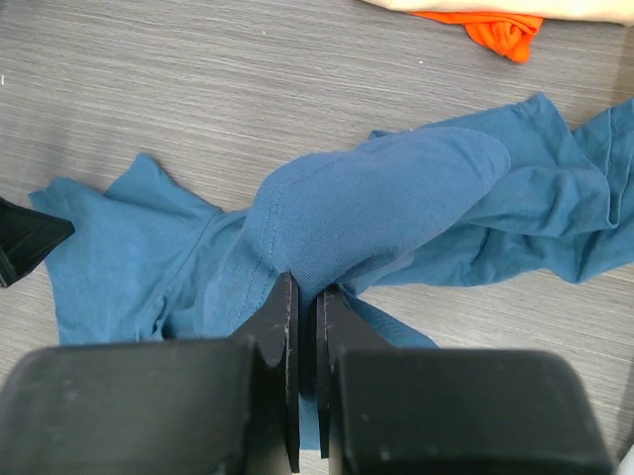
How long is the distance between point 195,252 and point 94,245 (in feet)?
0.357

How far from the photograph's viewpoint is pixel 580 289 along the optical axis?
321mm

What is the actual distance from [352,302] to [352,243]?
0.033 m

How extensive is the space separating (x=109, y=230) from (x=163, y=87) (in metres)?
0.153

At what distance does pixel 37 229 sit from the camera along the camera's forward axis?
32.8 centimetres

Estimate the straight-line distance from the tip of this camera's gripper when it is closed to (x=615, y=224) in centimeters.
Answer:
23.1

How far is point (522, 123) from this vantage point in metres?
0.332

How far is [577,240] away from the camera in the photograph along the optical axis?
0.287 meters

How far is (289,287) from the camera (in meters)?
0.121

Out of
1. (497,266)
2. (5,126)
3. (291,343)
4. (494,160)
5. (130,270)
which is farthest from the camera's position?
(5,126)

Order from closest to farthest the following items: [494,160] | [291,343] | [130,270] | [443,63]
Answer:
[291,343], [494,160], [443,63], [130,270]

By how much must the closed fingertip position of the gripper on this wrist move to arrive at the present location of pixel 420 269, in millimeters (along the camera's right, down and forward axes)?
(89, 10, 179)

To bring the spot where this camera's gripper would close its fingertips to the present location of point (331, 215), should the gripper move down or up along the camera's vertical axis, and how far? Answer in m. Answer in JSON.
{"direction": "up", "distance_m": 0.026}

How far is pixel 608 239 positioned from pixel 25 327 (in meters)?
0.526

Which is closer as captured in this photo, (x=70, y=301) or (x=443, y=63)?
(x=443, y=63)

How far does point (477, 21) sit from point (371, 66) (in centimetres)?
9.6

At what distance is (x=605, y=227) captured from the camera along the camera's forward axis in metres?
0.259

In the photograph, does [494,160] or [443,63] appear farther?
[443,63]

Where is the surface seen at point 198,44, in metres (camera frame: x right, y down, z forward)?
(-0.120, -0.194, 0.386)

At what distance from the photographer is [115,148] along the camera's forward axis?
0.392 metres

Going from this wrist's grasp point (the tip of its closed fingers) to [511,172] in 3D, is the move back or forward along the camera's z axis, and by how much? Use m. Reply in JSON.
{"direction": "forward", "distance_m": 0.153}

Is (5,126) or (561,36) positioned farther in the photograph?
(5,126)

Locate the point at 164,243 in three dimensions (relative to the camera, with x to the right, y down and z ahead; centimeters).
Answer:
(-14.9, 0.7, 37.5)

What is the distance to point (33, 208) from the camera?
1.321 ft

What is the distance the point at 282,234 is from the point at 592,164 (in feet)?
0.903

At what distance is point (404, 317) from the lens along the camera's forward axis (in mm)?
342

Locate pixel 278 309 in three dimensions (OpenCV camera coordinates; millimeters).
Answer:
(-11, 19, 103)
